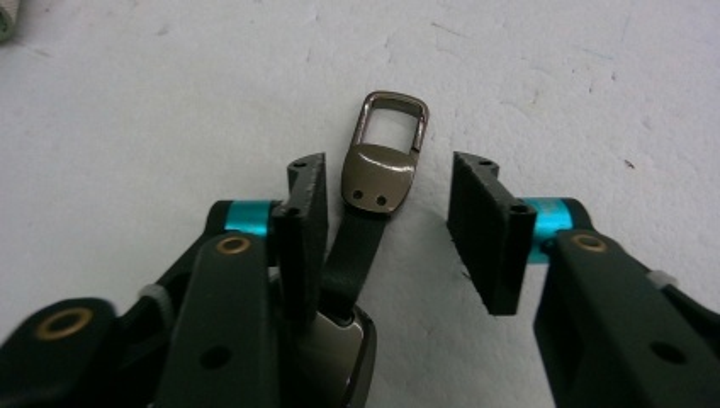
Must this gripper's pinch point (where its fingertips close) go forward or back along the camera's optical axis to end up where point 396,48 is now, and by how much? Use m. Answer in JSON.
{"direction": "forward", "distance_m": 0.021}

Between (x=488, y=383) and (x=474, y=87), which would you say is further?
(x=474, y=87)

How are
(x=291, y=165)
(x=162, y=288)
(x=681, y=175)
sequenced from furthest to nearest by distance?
(x=681, y=175), (x=291, y=165), (x=162, y=288)

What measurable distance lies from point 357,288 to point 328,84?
0.241ft

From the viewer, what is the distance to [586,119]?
123mm

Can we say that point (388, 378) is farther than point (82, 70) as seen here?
No

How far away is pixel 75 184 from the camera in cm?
11.6

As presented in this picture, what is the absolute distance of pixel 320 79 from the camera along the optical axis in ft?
0.423

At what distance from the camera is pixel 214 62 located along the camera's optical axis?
0.132 m

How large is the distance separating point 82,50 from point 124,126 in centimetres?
3.8

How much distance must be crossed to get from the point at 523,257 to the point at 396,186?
44 millimetres

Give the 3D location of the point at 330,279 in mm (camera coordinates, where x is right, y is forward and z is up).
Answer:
(-7, 91, -19)

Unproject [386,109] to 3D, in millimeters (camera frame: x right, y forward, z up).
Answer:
(9, 125, 32)

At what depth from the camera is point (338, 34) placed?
0.444ft

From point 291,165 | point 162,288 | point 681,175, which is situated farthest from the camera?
point 681,175

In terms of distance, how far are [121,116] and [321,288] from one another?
0.308ft

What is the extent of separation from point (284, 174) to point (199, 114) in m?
0.038

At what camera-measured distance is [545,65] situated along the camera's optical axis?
0.131 m

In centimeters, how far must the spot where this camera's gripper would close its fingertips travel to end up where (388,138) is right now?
2.9

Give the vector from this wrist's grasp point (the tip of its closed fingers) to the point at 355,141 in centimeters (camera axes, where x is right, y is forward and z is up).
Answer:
(-1.0, 0.4, 2.6)

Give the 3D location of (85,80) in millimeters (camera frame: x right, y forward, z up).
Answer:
(-96, 129, 43)

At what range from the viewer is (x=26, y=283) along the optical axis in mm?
105

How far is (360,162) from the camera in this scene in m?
0.111

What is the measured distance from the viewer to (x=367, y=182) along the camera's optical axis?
109 millimetres

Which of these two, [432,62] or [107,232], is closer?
[107,232]

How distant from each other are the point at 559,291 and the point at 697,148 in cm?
9.6

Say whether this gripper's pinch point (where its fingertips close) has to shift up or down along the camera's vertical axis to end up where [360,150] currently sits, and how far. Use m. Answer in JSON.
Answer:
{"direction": "up", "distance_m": 0.023}
